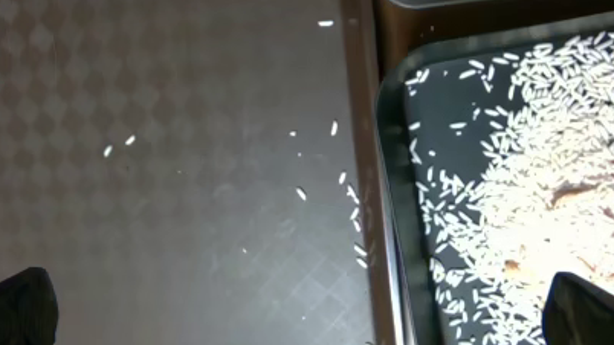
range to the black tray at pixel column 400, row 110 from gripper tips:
13.9 centimetres
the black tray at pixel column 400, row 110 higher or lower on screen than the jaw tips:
higher
